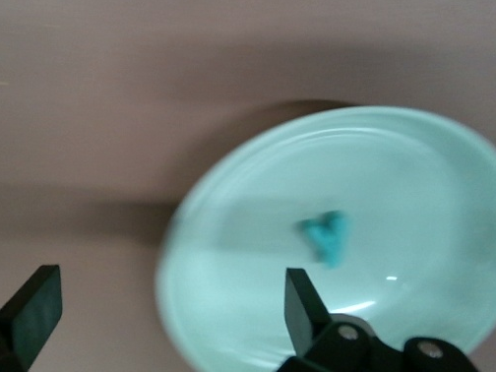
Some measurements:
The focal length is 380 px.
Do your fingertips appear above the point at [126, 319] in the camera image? Yes.
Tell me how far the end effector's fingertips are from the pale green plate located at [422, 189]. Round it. 0.15 metres.
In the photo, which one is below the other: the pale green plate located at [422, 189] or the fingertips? The fingertips.
